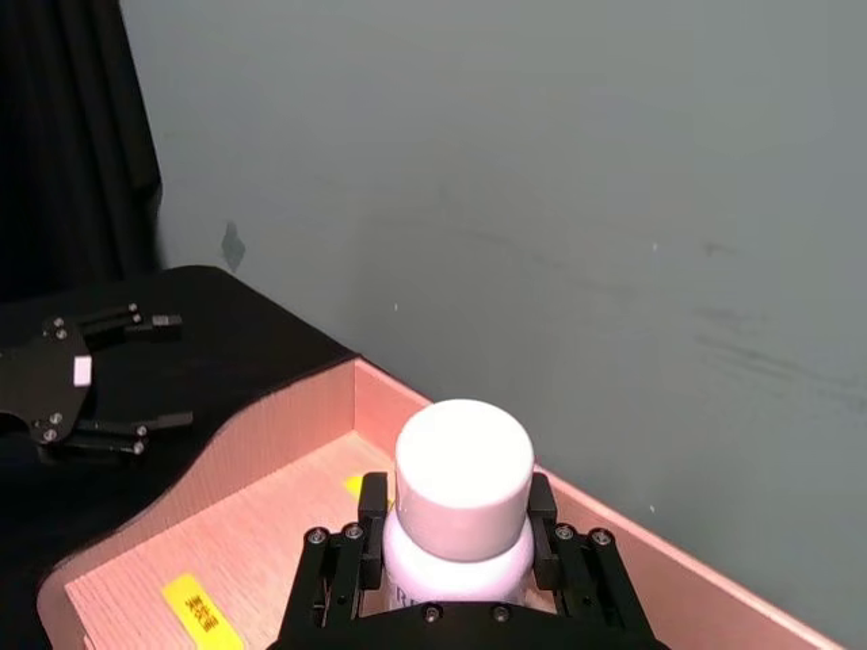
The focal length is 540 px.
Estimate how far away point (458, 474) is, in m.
0.125
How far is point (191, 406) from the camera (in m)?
0.504
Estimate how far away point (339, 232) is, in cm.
58.1
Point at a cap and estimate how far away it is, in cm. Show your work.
Location: (462, 454)
Edges: (464, 400), (464, 559)
Apparent size = 559 - 400 = 159 px
Actual size ≈ 4.0 cm
Distance from the camera = focal length * actual size / apparent size = 540 * 4.0 / 159 = 13.6 cm
